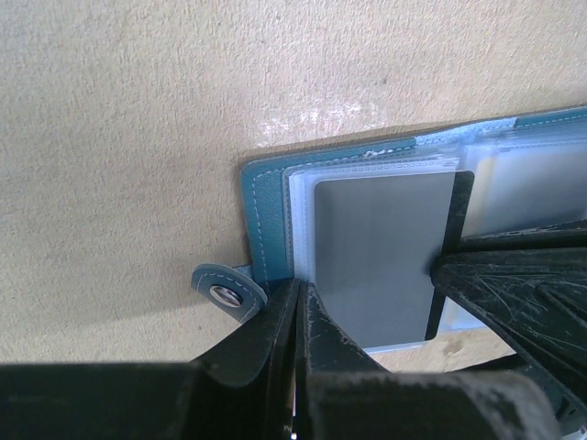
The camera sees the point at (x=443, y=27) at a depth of 116 millimetres.
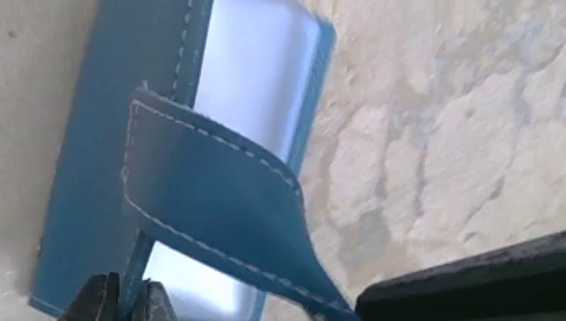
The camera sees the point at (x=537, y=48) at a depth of 304 millimetres.
